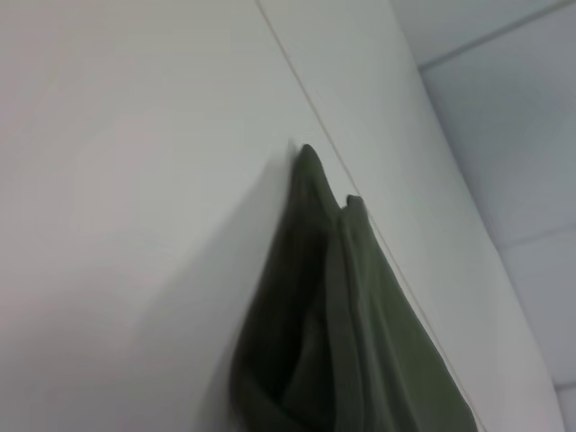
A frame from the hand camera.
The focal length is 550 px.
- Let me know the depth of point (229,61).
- 279 mm
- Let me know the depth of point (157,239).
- 182 mm
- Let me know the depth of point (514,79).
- 880 mm
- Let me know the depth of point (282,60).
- 352 mm
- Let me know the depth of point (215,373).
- 187 mm
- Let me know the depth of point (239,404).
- 194 mm
